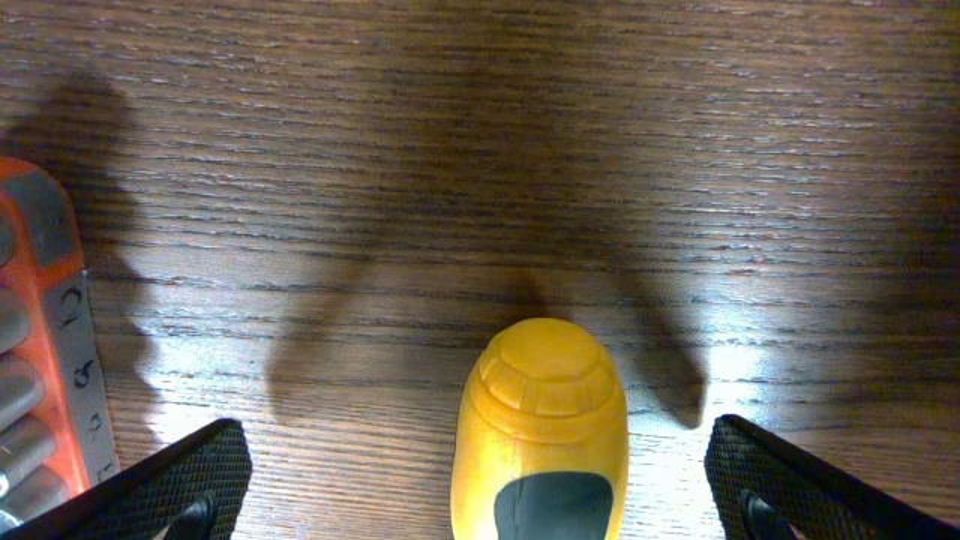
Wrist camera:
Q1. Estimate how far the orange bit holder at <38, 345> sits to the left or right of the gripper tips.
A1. left 78 millimeters

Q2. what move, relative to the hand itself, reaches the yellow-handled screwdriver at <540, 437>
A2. right 9 millimeters; up 21 millimeters; back 19 millimeters

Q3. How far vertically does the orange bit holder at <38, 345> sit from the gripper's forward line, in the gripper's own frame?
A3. up 23 millimeters

